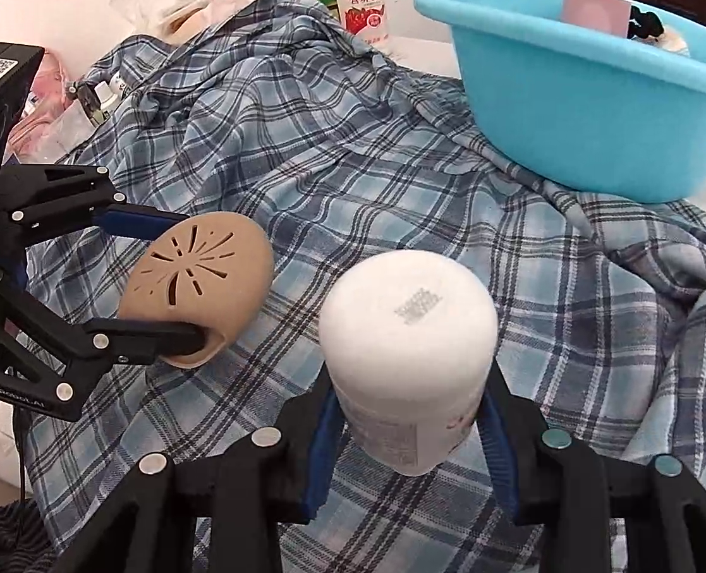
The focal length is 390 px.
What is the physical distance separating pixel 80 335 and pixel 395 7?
48.70 inches

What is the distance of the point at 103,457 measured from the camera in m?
0.19

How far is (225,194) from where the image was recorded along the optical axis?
0.980 feet

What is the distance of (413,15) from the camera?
1.04 meters

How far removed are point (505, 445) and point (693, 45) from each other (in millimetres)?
402

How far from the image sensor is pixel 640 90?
12.9 centimetres

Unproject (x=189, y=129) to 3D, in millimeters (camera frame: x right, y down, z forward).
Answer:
(-168, -152, 343)

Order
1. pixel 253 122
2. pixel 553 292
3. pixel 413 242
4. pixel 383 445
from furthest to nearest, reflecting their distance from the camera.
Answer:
pixel 253 122 > pixel 413 242 > pixel 553 292 > pixel 383 445

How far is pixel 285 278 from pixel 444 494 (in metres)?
0.16

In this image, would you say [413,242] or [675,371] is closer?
[675,371]

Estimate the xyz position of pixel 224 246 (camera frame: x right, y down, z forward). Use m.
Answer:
(-0.060, -0.018, 0.172)

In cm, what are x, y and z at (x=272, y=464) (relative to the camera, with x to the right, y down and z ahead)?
(-1.8, 3.8, 7.6)

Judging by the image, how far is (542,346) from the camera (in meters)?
0.17

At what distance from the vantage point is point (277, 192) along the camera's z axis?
11.31 inches

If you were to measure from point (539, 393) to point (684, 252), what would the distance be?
109 mm

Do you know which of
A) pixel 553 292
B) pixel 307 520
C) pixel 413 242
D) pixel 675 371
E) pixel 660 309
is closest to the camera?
pixel 307 520

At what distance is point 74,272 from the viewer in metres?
0.29

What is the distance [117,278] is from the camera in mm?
283

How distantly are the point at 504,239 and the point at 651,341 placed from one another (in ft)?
0.34

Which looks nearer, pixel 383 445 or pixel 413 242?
pixel 383 445

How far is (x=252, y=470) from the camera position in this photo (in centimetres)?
7.1

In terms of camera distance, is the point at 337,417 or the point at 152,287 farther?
the point at 152,287

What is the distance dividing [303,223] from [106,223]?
13.4 centimetres
